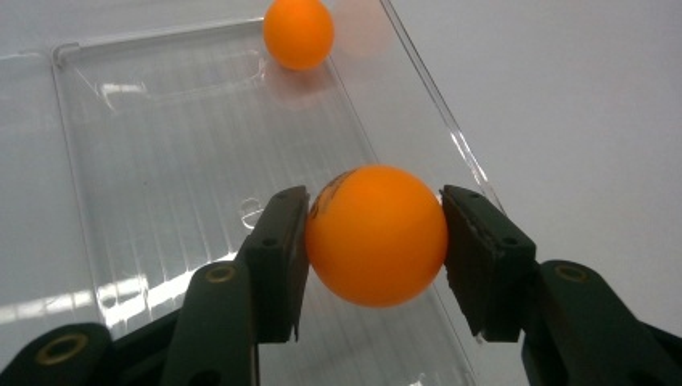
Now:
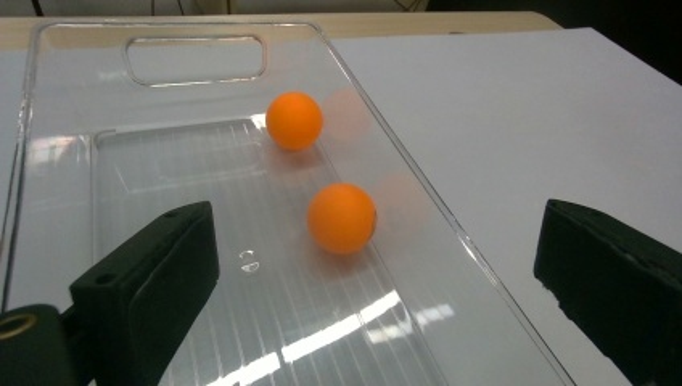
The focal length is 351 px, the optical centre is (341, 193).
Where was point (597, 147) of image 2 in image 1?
[660, 59]
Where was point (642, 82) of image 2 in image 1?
out of view
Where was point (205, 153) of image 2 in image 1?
[192, 72]
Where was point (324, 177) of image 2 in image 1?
[334, 103]
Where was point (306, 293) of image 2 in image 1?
hidden
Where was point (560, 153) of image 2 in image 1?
[614, 68]
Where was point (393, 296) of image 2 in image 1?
hidden
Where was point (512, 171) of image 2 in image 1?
[553, 93]
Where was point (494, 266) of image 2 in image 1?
[518, 210]
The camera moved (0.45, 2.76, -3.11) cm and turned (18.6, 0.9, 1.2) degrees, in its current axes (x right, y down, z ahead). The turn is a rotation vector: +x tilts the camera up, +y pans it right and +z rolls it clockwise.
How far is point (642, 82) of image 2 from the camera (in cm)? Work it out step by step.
In image 1: out of view, so can't triangulate
Depth by eye ~ 46.7 cm
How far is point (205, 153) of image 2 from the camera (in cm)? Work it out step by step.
In image 1: (192, 72)
Lens distortion: small
Without the rotation = (192, 72) rotated by (-18.6, -0.9, -1.2) degrees = (192, 193)
Disparity in y = 193 - 153 = 40 px
Pixels from centre = 193 - 193 = 0 px
Depth = (focal length * move down - pixels from centre * move ahead) / disparity = (351 * 2.76 - 0 * (-3.11)) / 40 = (968.76 - 0) / 40 = 968.76 / 40 = 24.2 cm
